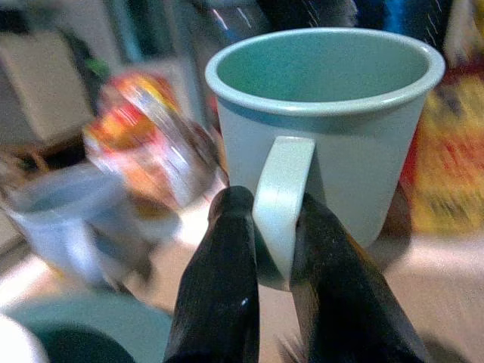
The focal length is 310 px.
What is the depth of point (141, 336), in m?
0.156
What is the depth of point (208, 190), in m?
0.356
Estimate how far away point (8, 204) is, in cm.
21.6
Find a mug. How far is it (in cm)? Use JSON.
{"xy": [325, 140], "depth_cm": 9.1}
